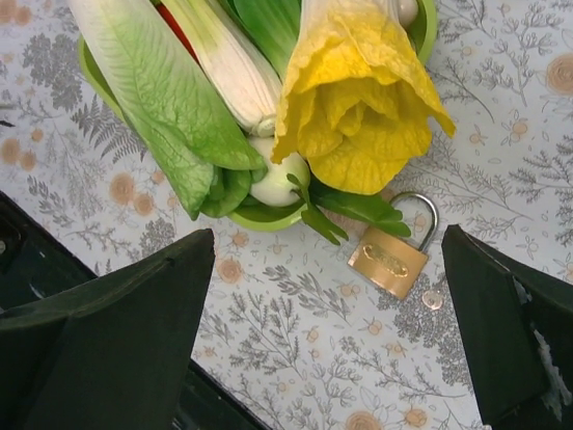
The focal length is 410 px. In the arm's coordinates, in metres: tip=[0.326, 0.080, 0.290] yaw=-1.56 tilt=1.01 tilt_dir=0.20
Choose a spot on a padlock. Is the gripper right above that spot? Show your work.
Padlock: pixel (384, 258)
Where the gripper would land: (400, 233)
Gap right in the picture ≈ -0.024 m
Gap up in the picture ≈ -0.024 m
Picture right, in the arm's axes = (cos(yaw), sin(yaw)) = (cos(-1.56), sin(-1.56)) = (0.011, -1.000)
Picture up, in the arm's axes = (-sin(yaw), cos(yaw)) = (1.000, 0.011)
Move = gap right · picture right + gap up · picture up = -0.024 · (0.011, -1.000) + (-0.024) · (1.000, 0.011) = (-0.024, 0.024) m
Goal = tip + move = (0.326, 0.080) + (-0.024, 0.024) = (0.302, 0.104) m
Distance to move = √((-0.024)² + 0.024²) = 0.034 m
Lined up (within 0.02 m)? 0.034 ≥ 0.02, so no
